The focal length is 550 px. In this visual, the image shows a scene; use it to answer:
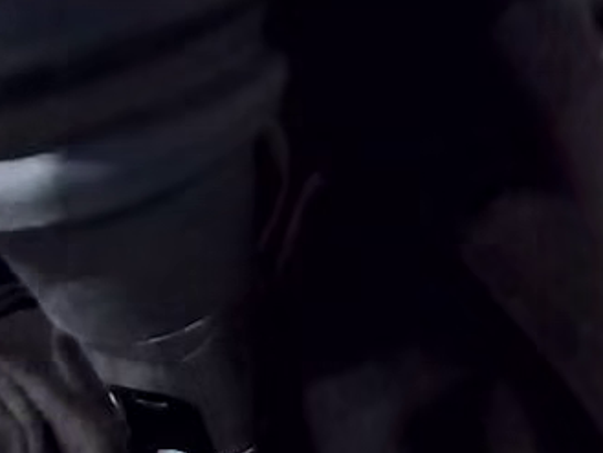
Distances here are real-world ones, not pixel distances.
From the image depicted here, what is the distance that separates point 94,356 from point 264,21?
0.164 ft

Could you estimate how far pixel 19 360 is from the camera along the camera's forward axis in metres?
0.10

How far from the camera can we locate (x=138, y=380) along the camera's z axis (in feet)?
0.25

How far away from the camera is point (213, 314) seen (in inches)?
2.95

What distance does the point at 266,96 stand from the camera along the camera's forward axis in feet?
0.20

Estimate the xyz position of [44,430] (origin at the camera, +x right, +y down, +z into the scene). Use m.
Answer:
(-0.042, 0.033, 0.088)

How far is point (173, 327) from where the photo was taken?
0.07 meters

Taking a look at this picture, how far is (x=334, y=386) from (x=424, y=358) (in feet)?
0.05

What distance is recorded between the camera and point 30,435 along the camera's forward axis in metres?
0.09

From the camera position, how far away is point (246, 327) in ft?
0.26

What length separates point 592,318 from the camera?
8.0 centimetres

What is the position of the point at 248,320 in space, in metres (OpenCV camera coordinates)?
(-0.008, 0.013, 0.078)

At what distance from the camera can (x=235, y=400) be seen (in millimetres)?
80

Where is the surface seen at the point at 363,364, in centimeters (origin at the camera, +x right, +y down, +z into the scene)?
(0.9, 2.1, 8.4)
